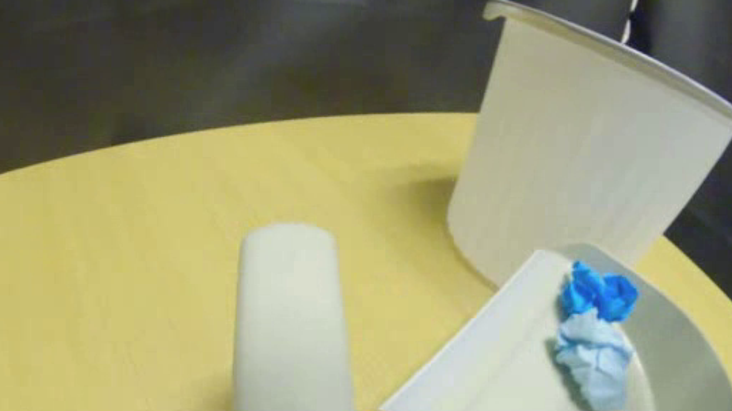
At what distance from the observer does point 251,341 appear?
4.92 inches

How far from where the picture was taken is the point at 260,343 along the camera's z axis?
0.12 m

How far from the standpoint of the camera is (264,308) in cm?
13.3

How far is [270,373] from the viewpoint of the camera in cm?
11.6

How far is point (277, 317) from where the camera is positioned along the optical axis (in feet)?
0.43

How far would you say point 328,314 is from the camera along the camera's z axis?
137 millimetres

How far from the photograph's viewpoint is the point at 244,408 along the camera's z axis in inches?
4.35
